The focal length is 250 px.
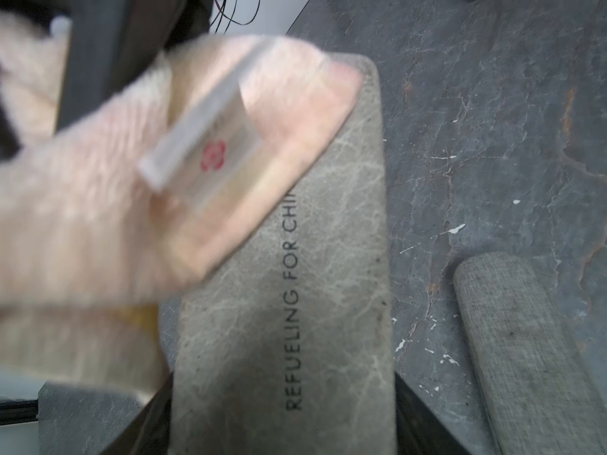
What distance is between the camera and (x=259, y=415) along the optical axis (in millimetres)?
69

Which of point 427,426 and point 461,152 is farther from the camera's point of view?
point 461,152

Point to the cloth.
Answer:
(75, 220)

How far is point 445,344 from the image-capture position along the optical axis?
243 millimetres

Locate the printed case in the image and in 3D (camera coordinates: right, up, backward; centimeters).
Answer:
(278,335), at (-0.8, -3.0, -7.4)

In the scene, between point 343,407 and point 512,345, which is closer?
point 343,407

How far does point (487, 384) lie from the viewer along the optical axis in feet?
0.643

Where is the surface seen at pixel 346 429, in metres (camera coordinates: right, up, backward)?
(0.011, -0.052, -0.071)

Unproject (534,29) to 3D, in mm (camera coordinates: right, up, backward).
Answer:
(273, 222, -326)

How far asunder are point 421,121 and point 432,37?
0.147 meters

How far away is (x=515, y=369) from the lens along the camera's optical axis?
0.190 m

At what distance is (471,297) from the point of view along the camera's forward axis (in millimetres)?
222

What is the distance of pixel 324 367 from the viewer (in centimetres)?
7.3

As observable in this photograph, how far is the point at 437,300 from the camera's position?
260 mm

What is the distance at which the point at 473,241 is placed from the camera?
266 mm

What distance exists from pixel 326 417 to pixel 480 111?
1.192ft

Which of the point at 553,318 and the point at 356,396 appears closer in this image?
the point at 356,396

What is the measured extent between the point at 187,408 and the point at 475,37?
48.4 centimetres

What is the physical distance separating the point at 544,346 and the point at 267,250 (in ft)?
0.731
